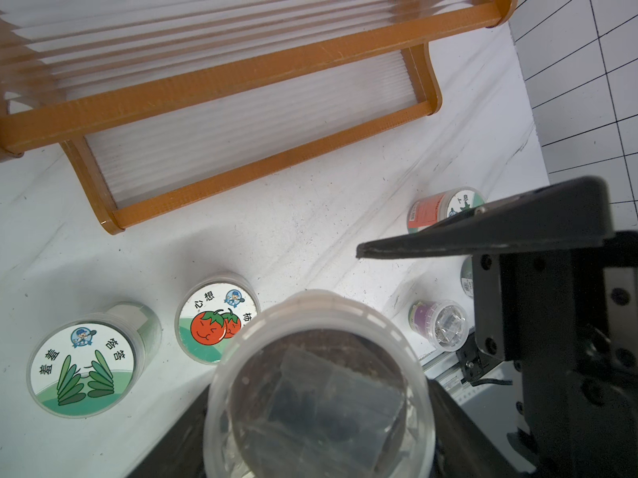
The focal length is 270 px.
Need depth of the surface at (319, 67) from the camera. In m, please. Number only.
0.24
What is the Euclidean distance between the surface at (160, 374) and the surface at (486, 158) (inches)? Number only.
24
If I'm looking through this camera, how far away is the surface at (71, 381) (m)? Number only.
0.23
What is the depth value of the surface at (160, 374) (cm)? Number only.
33
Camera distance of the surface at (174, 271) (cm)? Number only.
33
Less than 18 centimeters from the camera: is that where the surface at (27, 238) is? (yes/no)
No
